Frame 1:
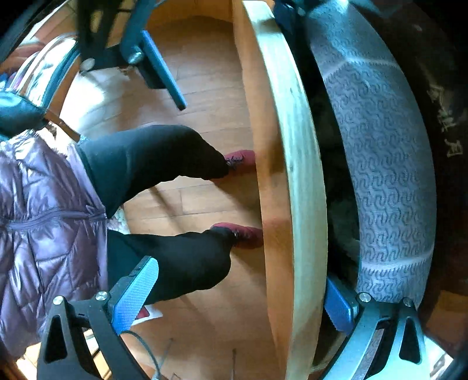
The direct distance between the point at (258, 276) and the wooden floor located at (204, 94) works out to 97.4 cm.
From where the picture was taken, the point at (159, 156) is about 38.0 cm away.
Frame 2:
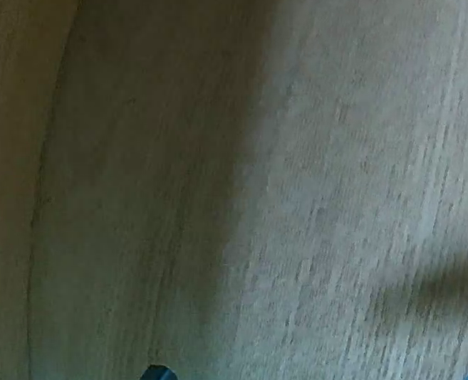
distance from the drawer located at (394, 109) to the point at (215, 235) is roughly 7.8 cm
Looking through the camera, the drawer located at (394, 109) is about 13.1 cm away.
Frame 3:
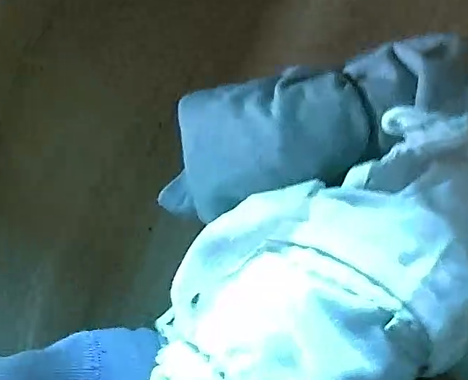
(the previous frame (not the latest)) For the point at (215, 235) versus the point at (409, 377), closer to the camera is the point at (409, 377).
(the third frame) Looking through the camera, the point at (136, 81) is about 24.5 cm away.
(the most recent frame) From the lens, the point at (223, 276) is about 10.1 cm away.
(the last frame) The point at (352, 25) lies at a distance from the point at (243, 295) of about 17.2 cm.
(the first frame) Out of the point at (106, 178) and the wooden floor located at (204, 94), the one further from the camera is the wooden floor located at (204, 94).
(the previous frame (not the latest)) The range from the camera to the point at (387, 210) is 12.9 cm.
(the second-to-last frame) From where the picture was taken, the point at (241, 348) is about 15.4 cm away.
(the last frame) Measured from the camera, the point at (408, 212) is 8.9 cm away.
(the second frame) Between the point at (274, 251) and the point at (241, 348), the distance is 3.9 cm.
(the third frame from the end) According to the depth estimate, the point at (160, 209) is 84.0 cm from the camera.
